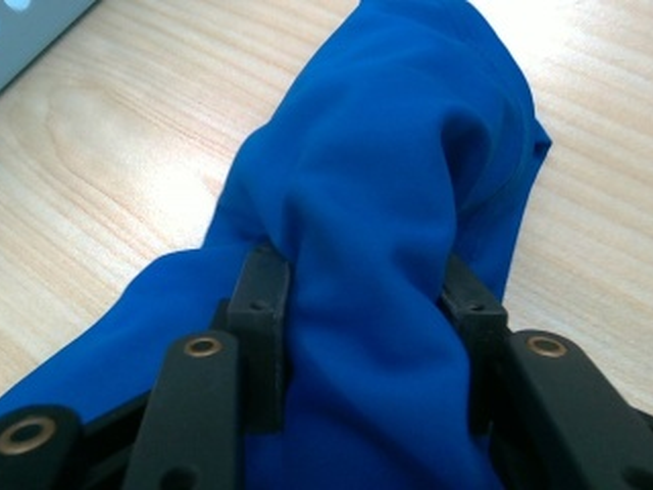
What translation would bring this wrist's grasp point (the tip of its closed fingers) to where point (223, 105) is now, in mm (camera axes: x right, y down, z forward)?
(-39, -54, 37)

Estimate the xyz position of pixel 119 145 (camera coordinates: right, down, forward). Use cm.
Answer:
(-6.9, -3.3, 14.3)

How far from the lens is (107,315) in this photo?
0.10 m

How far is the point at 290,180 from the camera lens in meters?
0.08

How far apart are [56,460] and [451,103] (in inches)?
3.15

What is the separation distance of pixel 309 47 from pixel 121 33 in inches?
2.82

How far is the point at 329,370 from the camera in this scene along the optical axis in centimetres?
7.0

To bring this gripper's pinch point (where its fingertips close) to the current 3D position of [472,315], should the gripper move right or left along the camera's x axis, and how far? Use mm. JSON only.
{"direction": "right", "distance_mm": 21}

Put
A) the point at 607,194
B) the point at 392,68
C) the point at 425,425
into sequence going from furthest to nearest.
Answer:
1. the point at 607,194
2. the point at 392,68
3. the point at 425,425

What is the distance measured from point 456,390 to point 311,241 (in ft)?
0.11

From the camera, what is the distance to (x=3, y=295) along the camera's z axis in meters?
0.12

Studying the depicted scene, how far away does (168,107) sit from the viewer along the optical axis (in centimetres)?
14.9

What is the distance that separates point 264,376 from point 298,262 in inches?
0.85

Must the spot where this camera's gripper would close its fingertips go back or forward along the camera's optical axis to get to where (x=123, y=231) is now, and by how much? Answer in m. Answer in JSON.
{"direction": "forward", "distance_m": 0.019}

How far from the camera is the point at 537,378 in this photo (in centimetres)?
6.4

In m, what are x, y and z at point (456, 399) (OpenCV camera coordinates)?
(0.019, 0.023, 0.067)

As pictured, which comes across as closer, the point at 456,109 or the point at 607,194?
the point at 456,109

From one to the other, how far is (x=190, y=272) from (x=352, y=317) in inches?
1.82

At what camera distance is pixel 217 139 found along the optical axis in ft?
0.47

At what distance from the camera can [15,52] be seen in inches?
5.78

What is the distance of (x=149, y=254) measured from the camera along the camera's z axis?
0.422 feet

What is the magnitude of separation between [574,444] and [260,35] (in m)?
0.16

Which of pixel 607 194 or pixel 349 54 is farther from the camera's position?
pixel 607 194

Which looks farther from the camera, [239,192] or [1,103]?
[1,103]

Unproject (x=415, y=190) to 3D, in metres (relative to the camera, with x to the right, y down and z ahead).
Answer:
(0.015, -0.009, 0.076)

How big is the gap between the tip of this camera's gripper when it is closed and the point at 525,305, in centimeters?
5.2

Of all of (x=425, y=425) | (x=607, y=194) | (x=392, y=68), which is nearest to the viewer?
(x=425, y=425)
